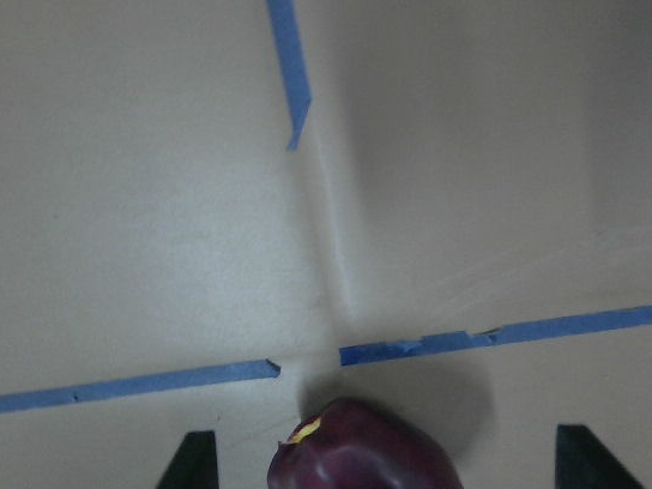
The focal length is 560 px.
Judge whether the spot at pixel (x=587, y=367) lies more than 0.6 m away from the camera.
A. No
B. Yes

A.

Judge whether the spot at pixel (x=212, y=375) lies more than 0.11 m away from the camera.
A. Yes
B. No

A.

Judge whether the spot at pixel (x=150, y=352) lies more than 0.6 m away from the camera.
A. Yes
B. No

B.

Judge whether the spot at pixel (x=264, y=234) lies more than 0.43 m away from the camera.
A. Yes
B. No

B.

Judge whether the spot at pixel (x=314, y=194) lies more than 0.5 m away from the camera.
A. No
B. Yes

A.

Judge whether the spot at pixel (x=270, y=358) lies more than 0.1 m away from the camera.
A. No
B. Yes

B.

